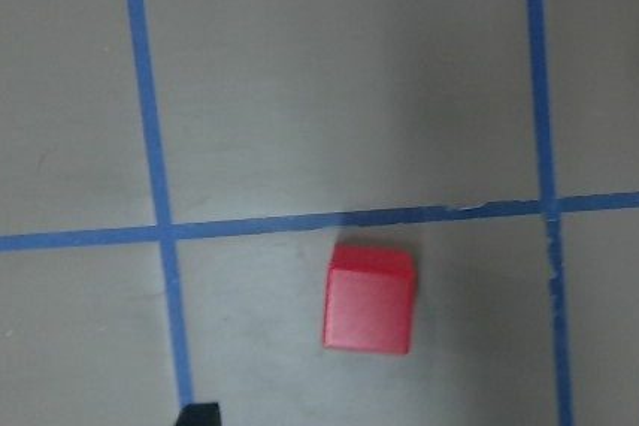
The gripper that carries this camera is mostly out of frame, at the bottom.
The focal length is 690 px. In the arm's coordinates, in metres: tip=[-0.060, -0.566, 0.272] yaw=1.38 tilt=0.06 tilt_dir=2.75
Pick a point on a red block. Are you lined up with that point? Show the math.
Red block: pixel (372, 281)
Going straight down, the gripper lands at: (392, 236)
Offset right in the picture ≈ -0.013 m
Offset up in the picture ≈ -0.017 m
Picture right, in the arm's axes = (cos(yaw), sin(yaw)) = (cos(1.38), sin(1.38)) = (0.190, 0.982)
Picture up, in the arm's axes = (-sin(yaw), cos(yaw)) = (-0.982, 0.190)
Move = offset right × picture right + offset up × picture up = -0.013 × (0.190, 0.982) + (-0.017) × (-0.982, 0.190) = (0.014, -0.016) m
Target = tip + move = (-0.060, -0.566) + (0.014, -0.016) = (-0.046, -0.582) m
Distance to move = √(0.014² + (-0.016)²) = 0.021 m
Lined up (within 0.02 m)? 0.021 ≥ 0.02, so no
